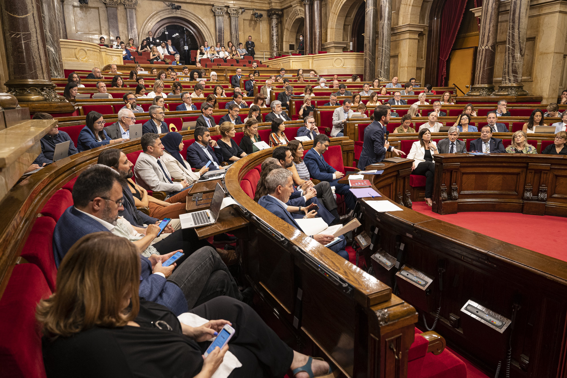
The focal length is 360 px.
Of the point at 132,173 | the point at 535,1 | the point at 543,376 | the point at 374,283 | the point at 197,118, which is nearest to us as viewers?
the point at 374,283

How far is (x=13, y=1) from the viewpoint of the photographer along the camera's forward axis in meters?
3.79

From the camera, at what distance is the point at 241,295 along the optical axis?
1903mm

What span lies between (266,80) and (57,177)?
342 inches

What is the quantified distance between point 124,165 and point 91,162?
39cm

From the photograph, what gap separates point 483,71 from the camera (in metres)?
8.59

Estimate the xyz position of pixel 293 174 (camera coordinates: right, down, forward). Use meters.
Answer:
(0.10, -0.14, 3.55)

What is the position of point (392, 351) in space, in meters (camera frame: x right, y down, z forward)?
(0.32, 0.47, 1.06)

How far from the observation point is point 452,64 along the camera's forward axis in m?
12.0

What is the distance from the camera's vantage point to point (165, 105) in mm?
6316

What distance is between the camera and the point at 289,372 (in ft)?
4.60

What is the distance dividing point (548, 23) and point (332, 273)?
9773mm

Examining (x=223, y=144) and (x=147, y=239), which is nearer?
(x=147, y=239)

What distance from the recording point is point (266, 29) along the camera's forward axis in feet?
59.4

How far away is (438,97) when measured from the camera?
344 inches

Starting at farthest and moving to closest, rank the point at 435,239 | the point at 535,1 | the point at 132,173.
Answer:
1. the point at 535,1
2. the point at 132,173
3. the point at 435,239

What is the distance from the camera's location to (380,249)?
2.40 meters

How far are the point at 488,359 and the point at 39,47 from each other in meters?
5.08

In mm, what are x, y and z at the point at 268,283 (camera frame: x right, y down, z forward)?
(-70, 458, 1761)

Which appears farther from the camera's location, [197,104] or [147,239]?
[197,104]

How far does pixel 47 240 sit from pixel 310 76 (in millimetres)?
12231

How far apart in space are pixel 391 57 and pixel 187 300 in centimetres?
1265
